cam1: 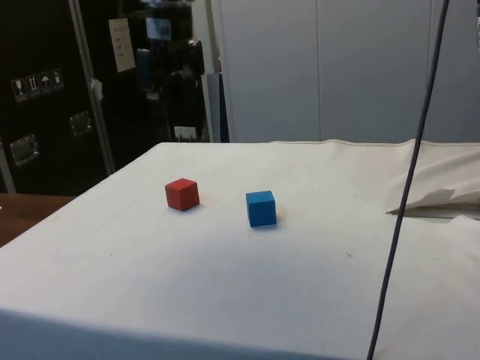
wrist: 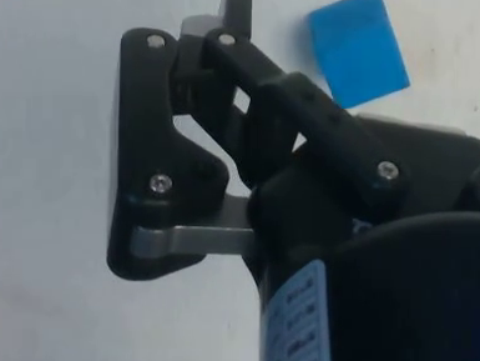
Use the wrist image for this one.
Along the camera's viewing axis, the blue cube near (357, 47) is 0.462 metres out.
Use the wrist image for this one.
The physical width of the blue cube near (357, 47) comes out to 0.052 metres.
